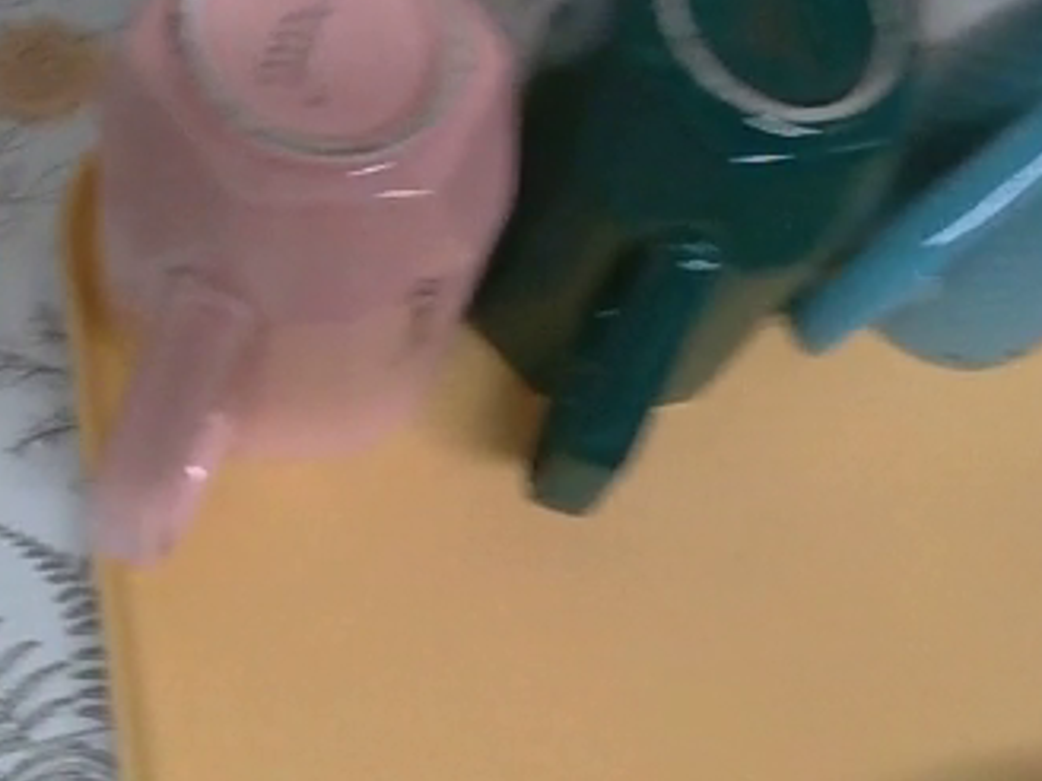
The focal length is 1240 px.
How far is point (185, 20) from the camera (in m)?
0.198
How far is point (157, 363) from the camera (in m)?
0.219
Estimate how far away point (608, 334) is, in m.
0.251
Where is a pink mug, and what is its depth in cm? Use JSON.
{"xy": [306, 192], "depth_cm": 19.6}
